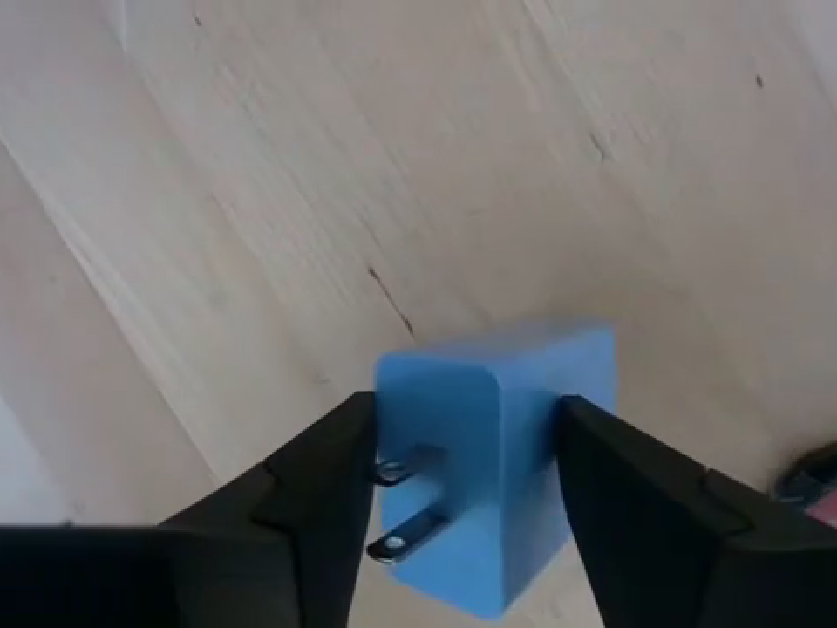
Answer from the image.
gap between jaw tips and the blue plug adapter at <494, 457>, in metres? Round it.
The fingertips are 0.02 metres from the blue plug adapter at <494, 457>.
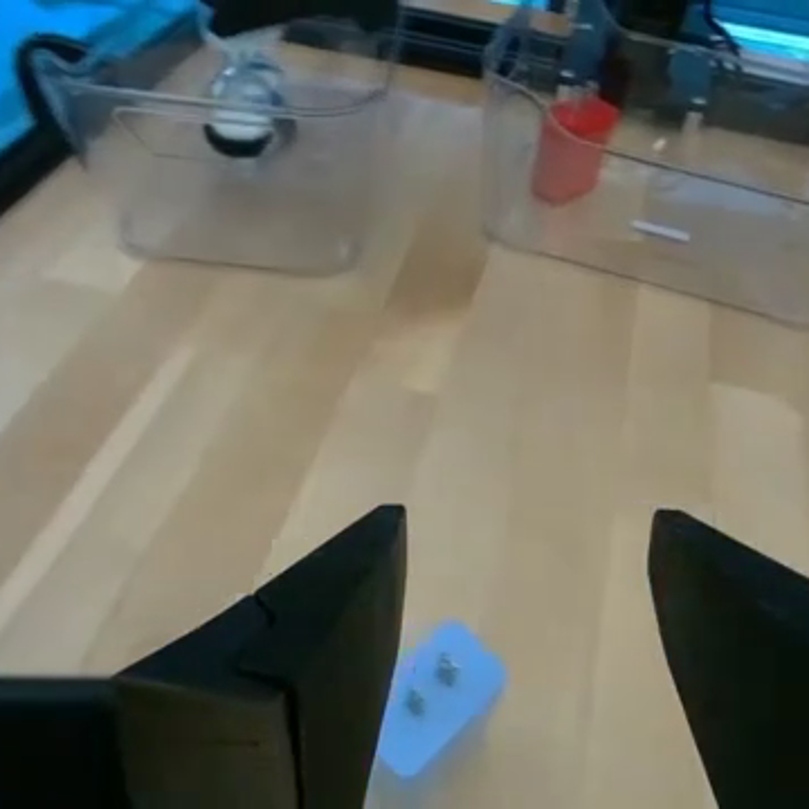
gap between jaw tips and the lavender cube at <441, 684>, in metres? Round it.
The fingertips are 0.13 metres from the lavender cube at <441, 684>.
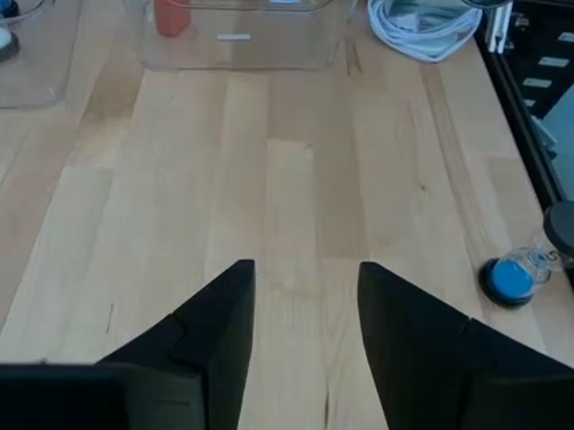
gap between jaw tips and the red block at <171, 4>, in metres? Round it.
The fingertips are 0.39 metres from the red block at <171, 4>.
